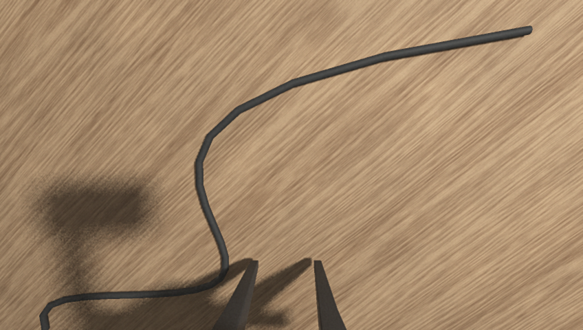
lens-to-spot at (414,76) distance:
15 centimetres
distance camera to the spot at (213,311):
19 centimetres
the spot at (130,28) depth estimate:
15 centimetres
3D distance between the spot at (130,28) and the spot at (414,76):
16 centimetres
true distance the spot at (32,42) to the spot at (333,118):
17 centimetres
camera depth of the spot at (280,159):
16 centimetres
